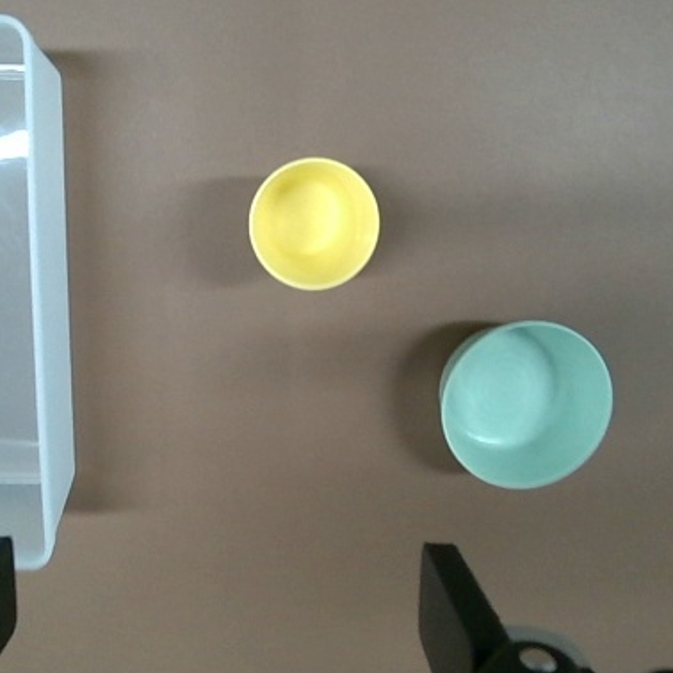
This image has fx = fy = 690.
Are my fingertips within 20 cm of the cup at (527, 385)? No.
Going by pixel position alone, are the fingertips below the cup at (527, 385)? Yes.
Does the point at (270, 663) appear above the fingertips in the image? No.
